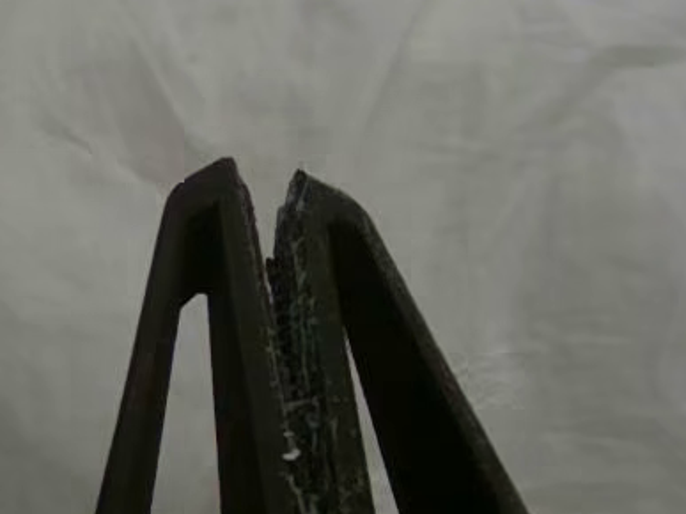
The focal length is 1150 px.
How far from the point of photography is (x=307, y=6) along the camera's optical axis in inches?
20.09

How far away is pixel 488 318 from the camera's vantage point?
1.787 ft

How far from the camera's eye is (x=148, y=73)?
0.51 metres

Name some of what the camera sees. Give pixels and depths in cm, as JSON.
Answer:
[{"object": "duvet", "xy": [468, 6], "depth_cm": 51.7}]

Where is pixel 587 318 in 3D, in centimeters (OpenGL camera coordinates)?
(10.9, -2.8, -54.4)

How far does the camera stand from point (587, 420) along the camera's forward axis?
56.3cm

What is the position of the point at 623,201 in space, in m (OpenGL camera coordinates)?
(0.121, 0.025, -0.529)

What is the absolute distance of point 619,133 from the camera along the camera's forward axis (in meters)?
0.53

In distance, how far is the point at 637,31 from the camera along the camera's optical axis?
52.3 cm

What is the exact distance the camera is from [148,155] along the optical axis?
19.98 inches

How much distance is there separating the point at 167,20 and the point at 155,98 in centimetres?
3.7

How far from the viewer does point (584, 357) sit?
55.2 cm
